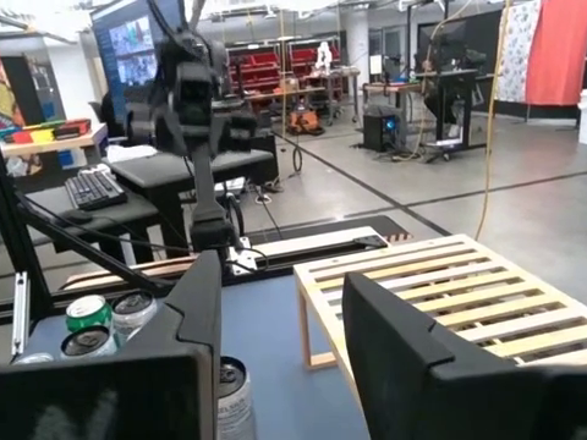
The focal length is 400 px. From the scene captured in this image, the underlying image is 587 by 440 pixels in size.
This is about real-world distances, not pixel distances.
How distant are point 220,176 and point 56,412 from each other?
128.1cm

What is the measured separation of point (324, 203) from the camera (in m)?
3.877

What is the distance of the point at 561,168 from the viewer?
421.9 cm

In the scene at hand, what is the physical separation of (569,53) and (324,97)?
3.060 metres

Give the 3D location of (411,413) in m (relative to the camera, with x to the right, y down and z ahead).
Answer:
(0.020, 0.034, 0.070)

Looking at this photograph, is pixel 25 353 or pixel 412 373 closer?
pixel 412 373

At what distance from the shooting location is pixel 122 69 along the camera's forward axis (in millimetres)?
1390

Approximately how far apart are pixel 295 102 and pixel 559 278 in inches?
172.66

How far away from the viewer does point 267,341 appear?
659 mm

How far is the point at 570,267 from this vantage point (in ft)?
8.043

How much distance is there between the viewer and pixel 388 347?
0.079 meters

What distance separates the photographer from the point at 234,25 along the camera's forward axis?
5.282 m

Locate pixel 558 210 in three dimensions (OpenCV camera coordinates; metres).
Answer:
(2.067, -0.072, 3.230)

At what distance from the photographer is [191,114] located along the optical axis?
567 mm

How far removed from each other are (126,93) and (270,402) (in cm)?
129.2

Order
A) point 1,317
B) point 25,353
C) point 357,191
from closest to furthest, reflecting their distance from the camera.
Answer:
point 25,353
point 1,317
point 357,191

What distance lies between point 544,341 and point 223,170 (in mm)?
1064

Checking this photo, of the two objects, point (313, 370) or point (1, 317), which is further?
point (1, 317)

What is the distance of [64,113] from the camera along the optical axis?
4.500m

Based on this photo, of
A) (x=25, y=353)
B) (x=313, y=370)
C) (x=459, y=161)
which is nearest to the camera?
(x=313, y=370)

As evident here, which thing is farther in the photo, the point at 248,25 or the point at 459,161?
the point at 248,25

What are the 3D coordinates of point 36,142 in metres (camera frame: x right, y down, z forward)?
(-1.490, -0.450, 2.183)

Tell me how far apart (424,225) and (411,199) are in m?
0.583
